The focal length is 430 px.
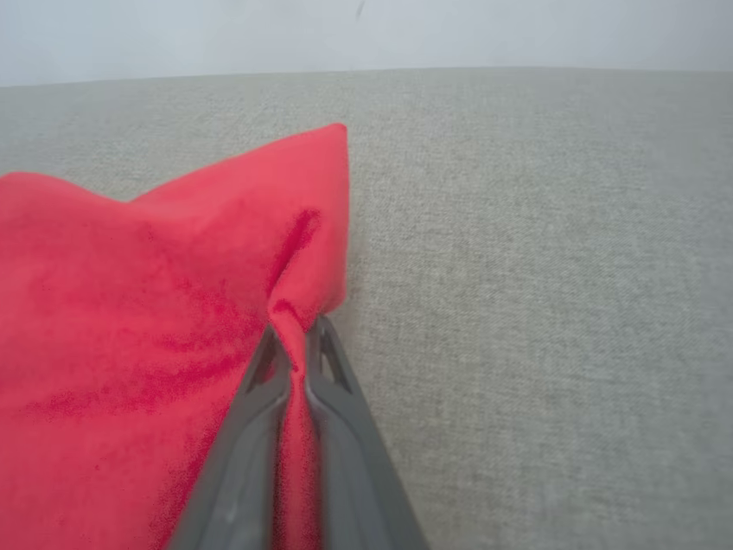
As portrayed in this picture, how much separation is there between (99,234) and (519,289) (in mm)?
143

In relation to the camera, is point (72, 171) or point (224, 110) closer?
point (72, 171)

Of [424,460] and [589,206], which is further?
[589,206]

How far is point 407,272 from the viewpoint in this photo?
162 millimetres

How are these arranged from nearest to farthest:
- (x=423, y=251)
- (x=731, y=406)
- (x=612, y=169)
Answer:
(x=731, y=406) → (x=423, y=251) → (x=612, y=169)

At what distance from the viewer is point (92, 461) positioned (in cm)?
9.7

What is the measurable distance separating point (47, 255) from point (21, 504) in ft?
0.26

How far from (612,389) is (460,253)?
6.8cm

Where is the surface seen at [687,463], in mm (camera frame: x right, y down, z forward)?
(85, 50, 115)

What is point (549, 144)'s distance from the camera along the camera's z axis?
0.22 m

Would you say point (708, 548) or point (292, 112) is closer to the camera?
point (708, 548)

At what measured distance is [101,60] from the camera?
491 millimetres

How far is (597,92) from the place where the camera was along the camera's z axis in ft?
0.88

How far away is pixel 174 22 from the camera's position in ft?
1.49

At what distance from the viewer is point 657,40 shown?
418mm

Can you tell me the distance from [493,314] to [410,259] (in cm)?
3.7

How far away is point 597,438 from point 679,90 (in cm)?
23.9

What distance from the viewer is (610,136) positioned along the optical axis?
0.744 feet

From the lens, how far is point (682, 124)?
0.23 metres

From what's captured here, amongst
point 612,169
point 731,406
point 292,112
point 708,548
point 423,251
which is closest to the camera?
point 708,548

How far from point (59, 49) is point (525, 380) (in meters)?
0.63

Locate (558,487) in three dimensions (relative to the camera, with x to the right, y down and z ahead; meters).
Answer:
(0.050, 0.056, 0.111)

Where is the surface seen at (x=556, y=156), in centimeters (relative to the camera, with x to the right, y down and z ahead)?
(8.7, -5.4, 21.3)
